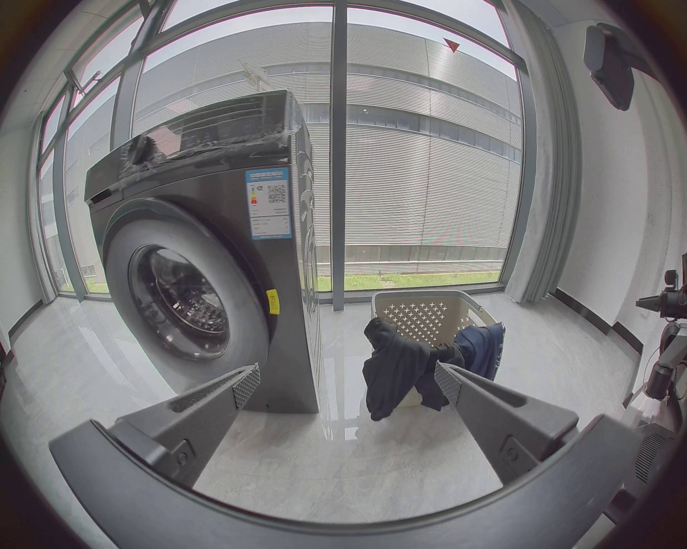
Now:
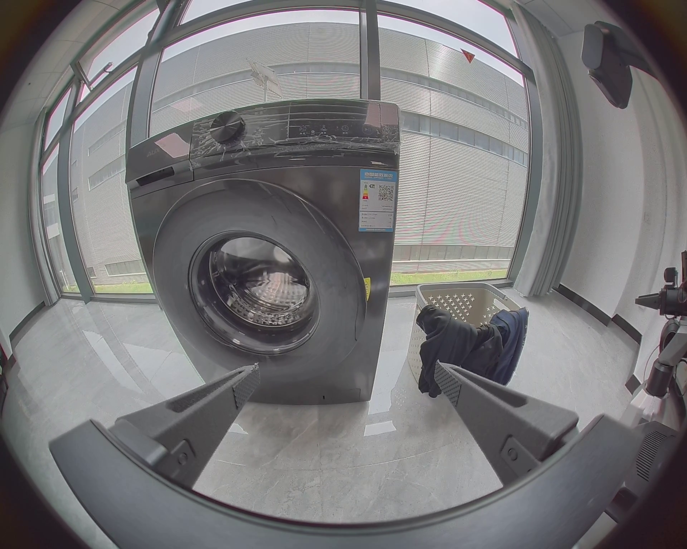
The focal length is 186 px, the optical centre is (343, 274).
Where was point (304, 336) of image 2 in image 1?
[227, 344]
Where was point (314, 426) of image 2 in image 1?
[260, 433]
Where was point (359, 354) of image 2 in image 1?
[289, 367]
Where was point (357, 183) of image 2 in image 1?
[244, 187]
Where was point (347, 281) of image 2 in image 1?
[240, 294]
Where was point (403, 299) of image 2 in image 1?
hidden
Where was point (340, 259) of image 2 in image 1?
[227, 270]
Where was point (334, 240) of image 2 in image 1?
[217, 251]
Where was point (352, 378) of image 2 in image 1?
[290, 390]
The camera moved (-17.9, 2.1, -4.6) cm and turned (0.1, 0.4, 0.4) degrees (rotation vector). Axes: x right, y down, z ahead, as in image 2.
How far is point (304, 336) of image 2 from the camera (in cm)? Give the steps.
Match in image 1: (227, 344)
Lens distortion: too large to triangulate
Estimated depth ≈ 41.9 cm
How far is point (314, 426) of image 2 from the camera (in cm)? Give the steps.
Match in image 1: (260, 433)
Lens distortion: too large to triangulate
Estimated depth ≈ 50.5 cm
